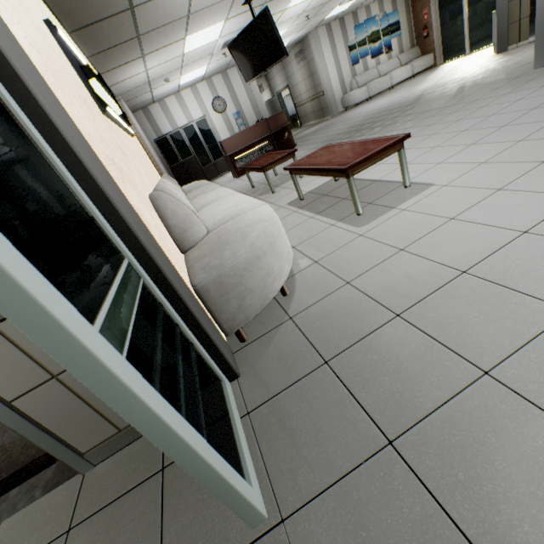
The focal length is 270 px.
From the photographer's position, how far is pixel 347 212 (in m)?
3.07

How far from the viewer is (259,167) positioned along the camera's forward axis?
16.3 ft

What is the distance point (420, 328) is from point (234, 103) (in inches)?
480

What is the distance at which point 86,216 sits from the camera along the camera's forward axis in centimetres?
106

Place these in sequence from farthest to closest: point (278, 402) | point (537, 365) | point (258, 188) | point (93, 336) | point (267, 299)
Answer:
point (258, 188), point (267, 299), point (278, 402), point (537, 365), point (93, 336)

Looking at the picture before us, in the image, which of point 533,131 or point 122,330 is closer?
point 122,330

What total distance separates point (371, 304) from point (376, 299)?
2.1 inches

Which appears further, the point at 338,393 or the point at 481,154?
the point at 481,154

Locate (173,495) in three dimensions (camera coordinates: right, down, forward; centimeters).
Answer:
(-45, 103, 125)

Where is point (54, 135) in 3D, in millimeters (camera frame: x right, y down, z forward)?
(-805, -506, 1009)

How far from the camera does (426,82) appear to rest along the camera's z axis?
9.37 metres

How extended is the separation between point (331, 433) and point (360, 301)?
0.86 m

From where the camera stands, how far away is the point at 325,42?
11.4m

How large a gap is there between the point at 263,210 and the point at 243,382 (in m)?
1.32

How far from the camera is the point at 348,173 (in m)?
2.66

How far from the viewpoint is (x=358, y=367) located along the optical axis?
1.40m

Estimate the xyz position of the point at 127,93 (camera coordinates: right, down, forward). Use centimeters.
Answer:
(-406, -501, 766)

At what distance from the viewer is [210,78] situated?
10492 millimetres

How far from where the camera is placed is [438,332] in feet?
4.53

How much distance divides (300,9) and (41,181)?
10106 millimetres

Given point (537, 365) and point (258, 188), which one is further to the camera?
point (258, 188)

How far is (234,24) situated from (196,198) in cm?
522

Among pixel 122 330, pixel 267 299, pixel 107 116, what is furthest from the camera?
pixel 107 116
